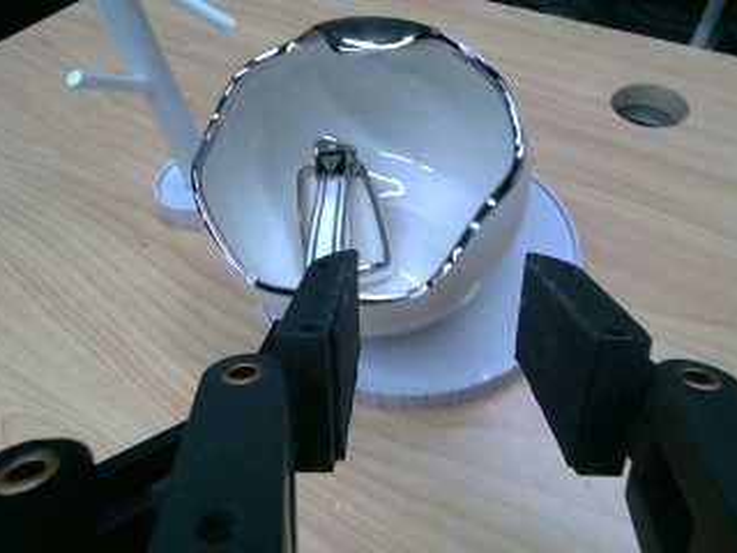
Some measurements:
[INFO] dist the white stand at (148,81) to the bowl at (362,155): 11.1 cm
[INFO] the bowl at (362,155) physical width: 12.3 cm
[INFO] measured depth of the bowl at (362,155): 25.8 cm
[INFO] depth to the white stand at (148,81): 24.6 cm
